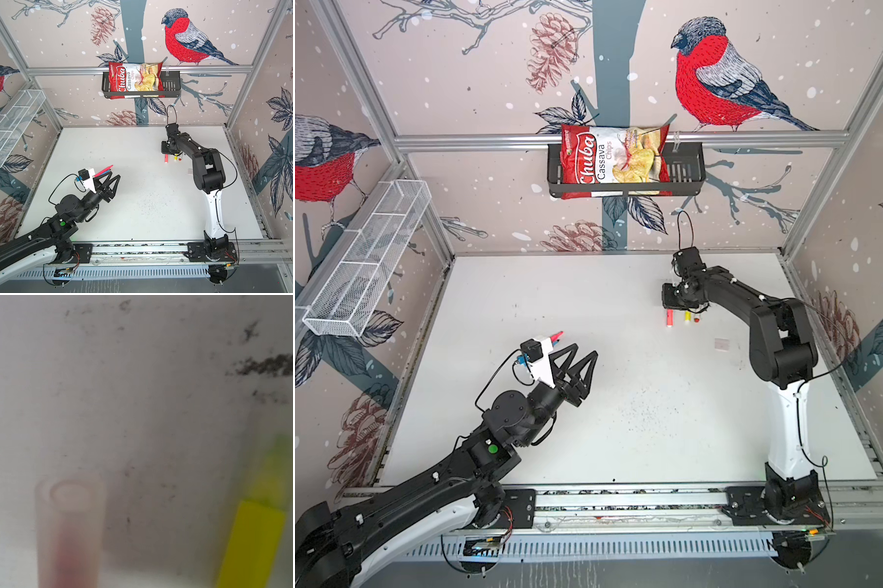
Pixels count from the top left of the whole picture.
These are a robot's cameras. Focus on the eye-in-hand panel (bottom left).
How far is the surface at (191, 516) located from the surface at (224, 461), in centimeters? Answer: Somewhere around 2.5 centimeters.
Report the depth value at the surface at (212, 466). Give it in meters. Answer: 0.120 meters, roughly.
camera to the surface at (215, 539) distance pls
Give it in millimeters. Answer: Somewhere near 118 millimeters.
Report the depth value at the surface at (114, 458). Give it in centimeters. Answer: It's about 11.6 centimeters away.
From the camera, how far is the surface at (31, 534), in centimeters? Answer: 10.9 centimeters from the camera.
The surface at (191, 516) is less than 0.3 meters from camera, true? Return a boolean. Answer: true
